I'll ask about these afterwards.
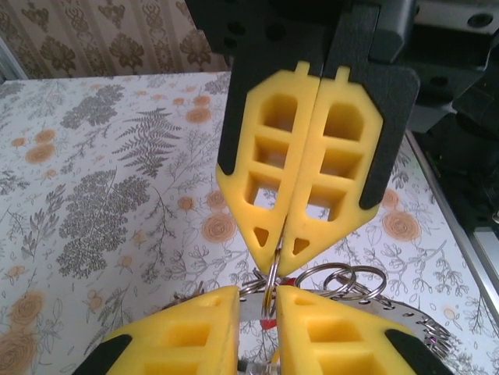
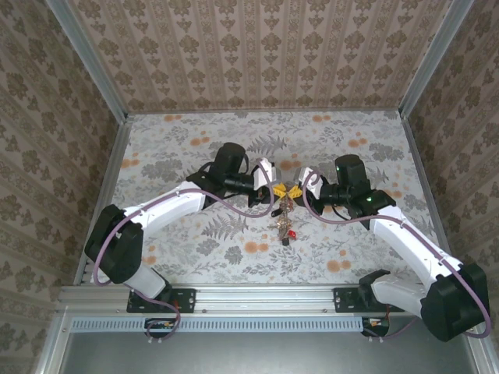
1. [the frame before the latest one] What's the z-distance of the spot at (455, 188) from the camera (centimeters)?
The camera sees the spot at (455, 188) at a depth of 35.5cm.
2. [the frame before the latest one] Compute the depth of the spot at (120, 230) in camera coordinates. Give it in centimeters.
The depth of the spot at (120, 230) is 34.9cm.
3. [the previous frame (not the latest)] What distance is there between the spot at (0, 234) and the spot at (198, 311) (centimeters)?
Between the spot at (0, 234) and the spot at (198, 311), the distance is 39.9cm.
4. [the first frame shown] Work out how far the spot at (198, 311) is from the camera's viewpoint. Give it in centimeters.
The range from the camera to the spot at (198, 311) is 7.3cm.
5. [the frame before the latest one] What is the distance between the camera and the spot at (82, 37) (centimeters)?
Seen from the camera, the spot at (82, 37) lies at a depth of 57.8cm.
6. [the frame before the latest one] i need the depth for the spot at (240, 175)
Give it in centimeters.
In camera coordinates, the spot at (240, 175) has a depth of 9.6cm.
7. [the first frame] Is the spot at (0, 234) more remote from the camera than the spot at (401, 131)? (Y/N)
Y
